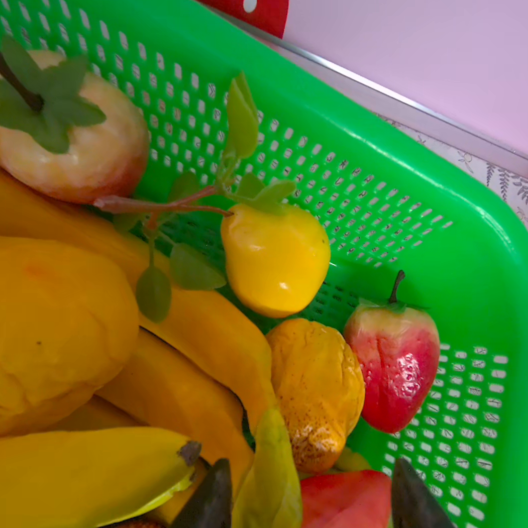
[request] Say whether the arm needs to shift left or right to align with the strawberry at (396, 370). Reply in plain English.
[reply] Right, I think.
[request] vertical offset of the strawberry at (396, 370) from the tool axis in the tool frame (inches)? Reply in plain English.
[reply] Shift 1.5 inches down.
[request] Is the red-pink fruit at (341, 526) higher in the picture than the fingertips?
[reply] No.
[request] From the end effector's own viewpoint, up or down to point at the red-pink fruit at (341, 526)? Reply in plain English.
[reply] Move down in the image.
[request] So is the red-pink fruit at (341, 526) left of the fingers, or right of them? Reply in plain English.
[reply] Should be right.
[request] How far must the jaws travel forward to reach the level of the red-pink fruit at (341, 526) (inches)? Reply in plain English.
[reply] About 0.3 inches, forward only.
